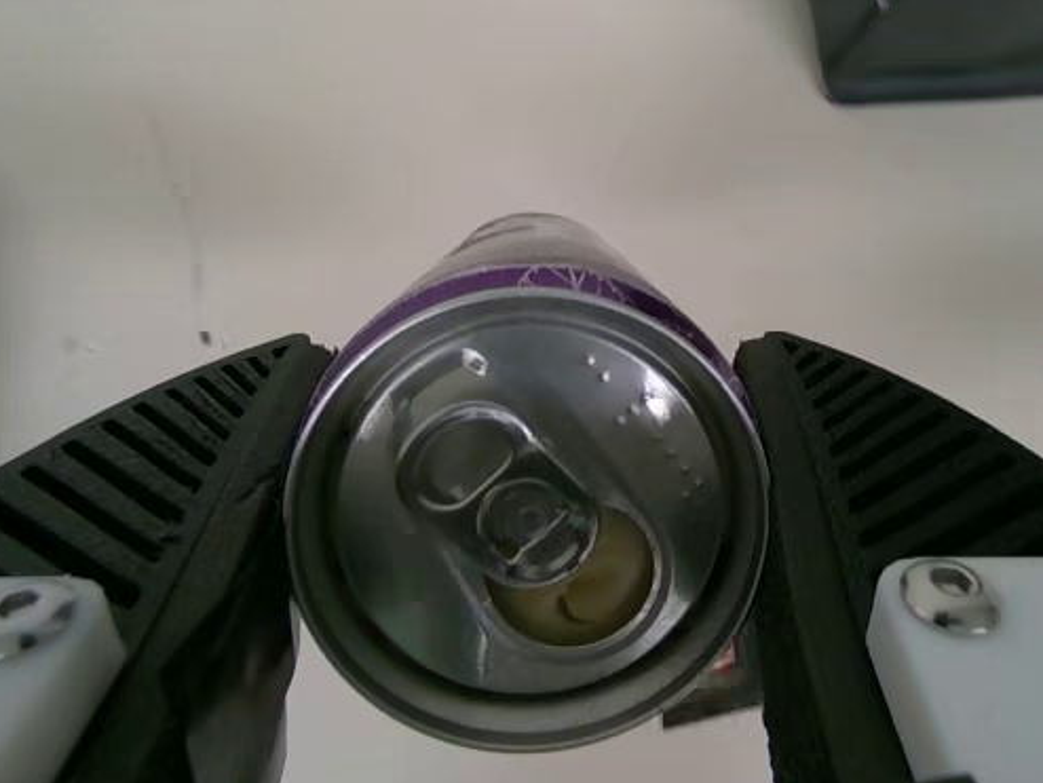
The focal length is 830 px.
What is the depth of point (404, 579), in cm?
9.7
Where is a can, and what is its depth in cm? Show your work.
Pixel: (526, 518)
Edges: (352, 683), (702, 332)
Size in pixels = √((702 - 352)² + (683 - 332)²) = 496 px
Physical size ≈ 5.8 cm
Depth = focal length · physical size / size in pixels = 830 · 5.8 / 496 = 9.7 cm
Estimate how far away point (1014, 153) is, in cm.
50.6
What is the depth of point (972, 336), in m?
0.465
